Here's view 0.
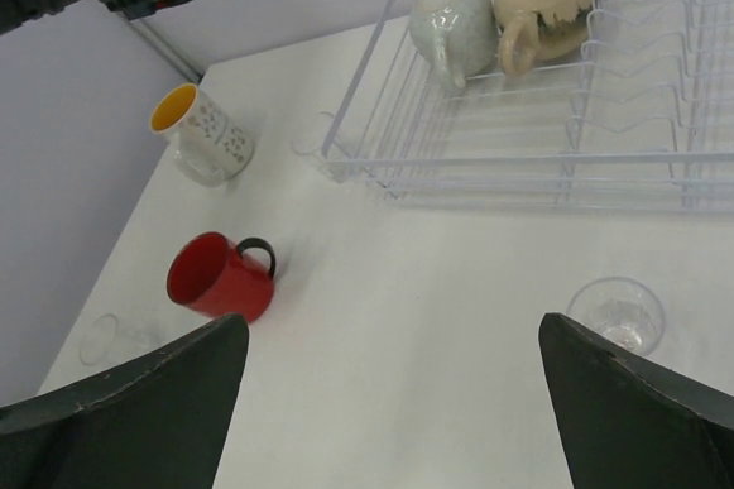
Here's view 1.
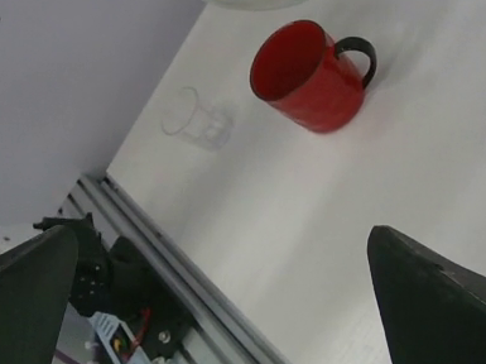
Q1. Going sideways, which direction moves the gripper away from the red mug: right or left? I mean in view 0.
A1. right

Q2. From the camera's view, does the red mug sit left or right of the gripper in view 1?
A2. right

